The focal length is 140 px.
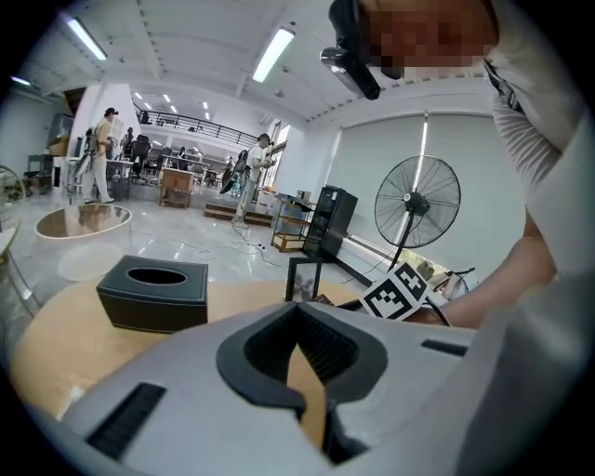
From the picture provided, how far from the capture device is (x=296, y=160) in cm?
385.6

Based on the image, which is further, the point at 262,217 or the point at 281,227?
the point at 262,217

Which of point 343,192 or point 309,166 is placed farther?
point 309,166

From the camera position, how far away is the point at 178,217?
2.073 metres

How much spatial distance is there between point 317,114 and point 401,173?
10.510ft

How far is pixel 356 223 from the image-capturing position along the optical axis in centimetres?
228.8

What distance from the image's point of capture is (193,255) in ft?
4.089

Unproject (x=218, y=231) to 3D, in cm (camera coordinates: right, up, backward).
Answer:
(-123.9, 3.8, -206.7)

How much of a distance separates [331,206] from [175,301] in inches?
75.47

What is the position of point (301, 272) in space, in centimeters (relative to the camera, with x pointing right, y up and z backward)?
(1.2, -10.5, -37.7)

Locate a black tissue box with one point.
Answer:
(152, 292)

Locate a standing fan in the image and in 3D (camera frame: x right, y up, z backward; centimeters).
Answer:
(417, 204), at (101.2, 25.5, -95.8)

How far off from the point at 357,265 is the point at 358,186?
1376 mm

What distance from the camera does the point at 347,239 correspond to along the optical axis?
7.332 feet

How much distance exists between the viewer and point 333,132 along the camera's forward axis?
105.50 inches

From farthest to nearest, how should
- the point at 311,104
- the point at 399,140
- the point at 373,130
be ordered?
the point at 311,104 > the point at 373,130 > the point at 399,140

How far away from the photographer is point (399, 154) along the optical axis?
169.0 cm

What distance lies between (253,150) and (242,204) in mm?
961

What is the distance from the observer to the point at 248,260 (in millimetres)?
1532
